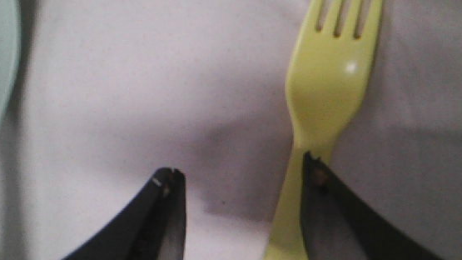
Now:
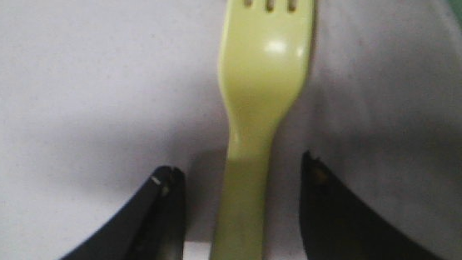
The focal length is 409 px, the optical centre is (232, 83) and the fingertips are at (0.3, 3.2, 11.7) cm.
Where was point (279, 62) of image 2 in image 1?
[342, 80]
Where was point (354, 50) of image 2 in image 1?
[408, 75]
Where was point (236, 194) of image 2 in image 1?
[295, 191]
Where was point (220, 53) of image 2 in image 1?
[289, 69]
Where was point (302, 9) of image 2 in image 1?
[366, 37]
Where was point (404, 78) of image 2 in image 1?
[451, 102]
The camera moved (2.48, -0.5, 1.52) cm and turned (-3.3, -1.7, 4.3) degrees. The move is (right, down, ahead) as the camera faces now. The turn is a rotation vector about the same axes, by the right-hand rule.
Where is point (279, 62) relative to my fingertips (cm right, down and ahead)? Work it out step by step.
In image 1: (342, 80)
Lens distortion: small
Without the rotation = (342, 80) rotated by (3.3, 1.7, -4.3) degrees = (354, 47)
Shift in x = 354 - 279 = 75 px
Pixels from centre = 354 - 232 = 122 px
Depth = (focal length * move right - pixels from centre * move ahead) / shift = (409 * 2.48 - 122 * 1.52) / 75 = (1014.32 - 185.44) / 75 = 828.88 / 75 = 11.1 cm
Right of the camera = (x - centre x) * depth / focal length = (279 - 232) * 11.1 / 409 = 1.3 cm
Down from the camera = (y - centre y) * depth / focal length = (62 - 83) * 11.1 / 409 = -0.6 cm
From the fingertips = (right, down, depth) - fingertips = (1.3, -0.6, 11.1) - (0.3, 3.2, 11.7) = (1.0, -3.8, -0.6) cm
Between the fingers? no
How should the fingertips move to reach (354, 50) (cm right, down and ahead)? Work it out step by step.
In image 1: (408, 75)
Lens distortion: small
Without the rotation = (408, 75) rotated by (3.3, 1.7, -4.3) degrees = (421, 37)
Shift in x = 421 - 354 = 67 px
Pixels from centre = 421 - 232 = 189 px
Depth = (focal length * move right - pixels from centre * move ahead) / shift = (409 * 2.48 - 189 * 1.52) / 67 = (1014.32 - 287.28) / 67 = 727.04 / 67 = 10.9 cm
Right of the camera = (x - centre x) * depth / focal length = (354 - 232) * 10.9 / 409 = 3.3 cm
Down from the camera = (y - centre y) * depth / focal length = (50 - 83) * 10.9 / 409 = -0.9 cm
From the fingertips = (right, down, depth) - fingertips = (3.3, -0.9, 10.9) - (0.3, 3.2, 11.7) = (3.0, -4.1, -0.8) cm
Between the fingers? no
